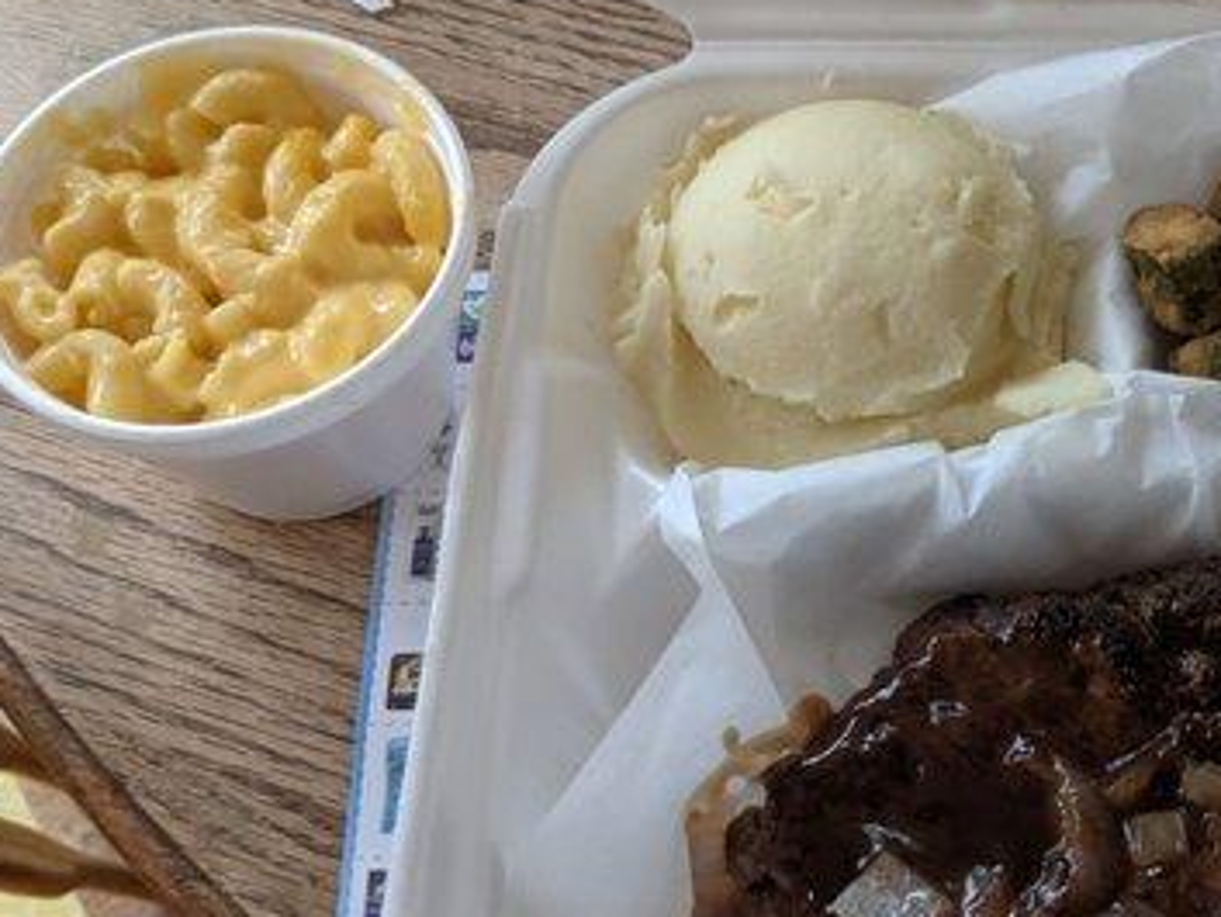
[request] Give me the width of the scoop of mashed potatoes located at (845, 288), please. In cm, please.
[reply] About 8.5 cm
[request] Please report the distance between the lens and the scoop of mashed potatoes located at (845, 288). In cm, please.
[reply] About 48.4 cm
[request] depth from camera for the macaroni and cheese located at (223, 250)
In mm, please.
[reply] About 468 mm
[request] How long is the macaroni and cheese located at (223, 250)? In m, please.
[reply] About 0.084 m
